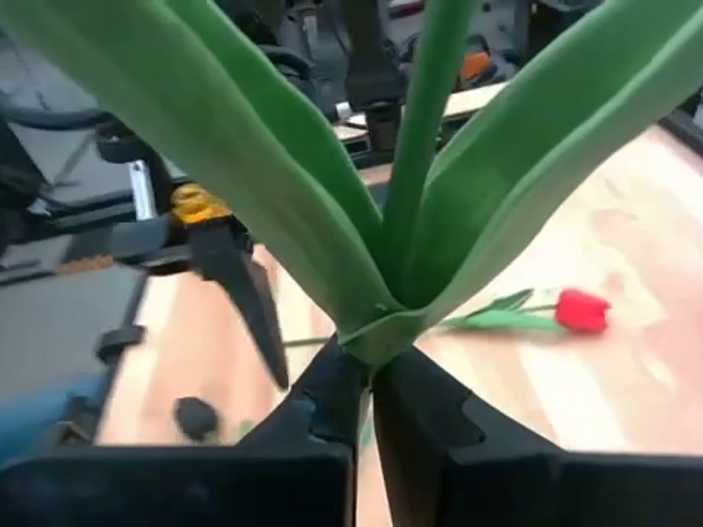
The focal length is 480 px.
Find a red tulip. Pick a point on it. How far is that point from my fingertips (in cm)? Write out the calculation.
Where the fingertips would meet: pixel (372, 346), depth ~ 10.9 cm
Red tulip: pixel (582, 308), depth ~ 42.5 cm
Forward = object depth - fingertip depth = 42.5 - 10.9 = 31.6 cm
Right of the fingertips ~ 22.1 cm
Down from the fingertips ~ 2.0 cm
Straight-line distance = sqrt(forward**2 + right**2 + down**2) = sqrt(31.6**2 + 22.1**2 + 2.0**2) = 38.6 cm
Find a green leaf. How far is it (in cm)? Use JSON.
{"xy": [494, 319], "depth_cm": 45.2}
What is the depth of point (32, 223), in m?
0.774
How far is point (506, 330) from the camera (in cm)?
45.8
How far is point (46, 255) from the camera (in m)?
2.432
